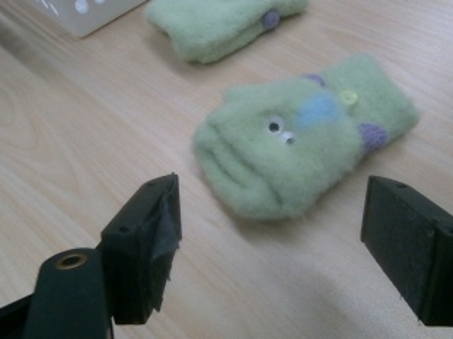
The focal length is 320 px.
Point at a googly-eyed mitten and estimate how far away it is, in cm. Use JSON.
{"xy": [303, 143], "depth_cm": 14.6}
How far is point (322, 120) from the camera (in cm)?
14.8
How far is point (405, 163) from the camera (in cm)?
16.5
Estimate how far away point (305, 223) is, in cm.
15.1
